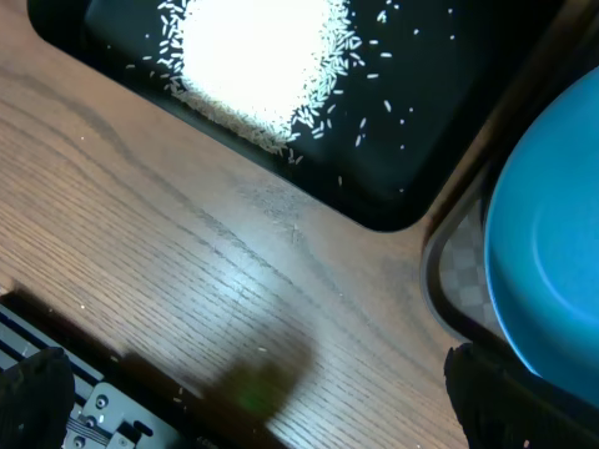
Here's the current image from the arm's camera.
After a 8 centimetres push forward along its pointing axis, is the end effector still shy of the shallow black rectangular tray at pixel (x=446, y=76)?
Yep.
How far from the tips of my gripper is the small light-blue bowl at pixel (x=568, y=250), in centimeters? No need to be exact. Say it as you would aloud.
Twenty-four centimetres.
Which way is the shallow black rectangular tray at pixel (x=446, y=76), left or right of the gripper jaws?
Right.
